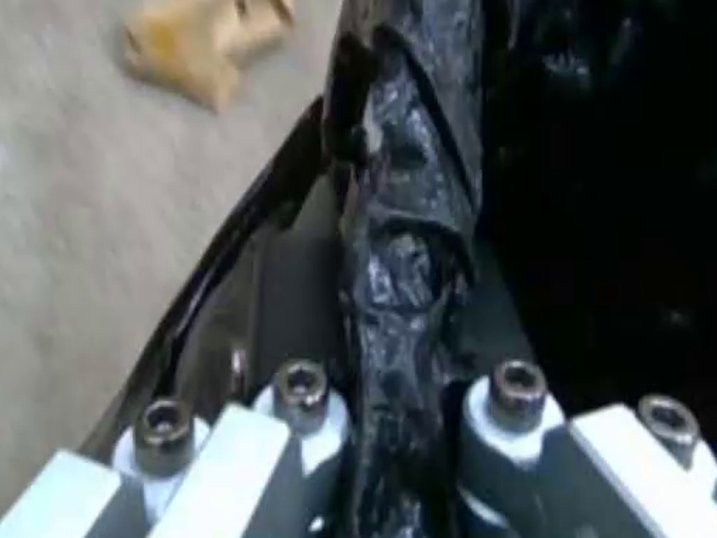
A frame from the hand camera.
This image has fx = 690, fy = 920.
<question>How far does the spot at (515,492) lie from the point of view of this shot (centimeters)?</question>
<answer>8.7 cm.</answer>
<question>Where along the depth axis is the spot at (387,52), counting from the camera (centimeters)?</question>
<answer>11.3 cm.</answer>
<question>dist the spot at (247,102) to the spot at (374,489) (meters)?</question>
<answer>0.527 m.</answer>
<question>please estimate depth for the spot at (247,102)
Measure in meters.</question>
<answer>0.590 m.</answer>
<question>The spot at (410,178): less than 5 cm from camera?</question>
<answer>No.</answer>
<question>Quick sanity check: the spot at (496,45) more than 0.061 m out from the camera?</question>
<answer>Yes.</answer>
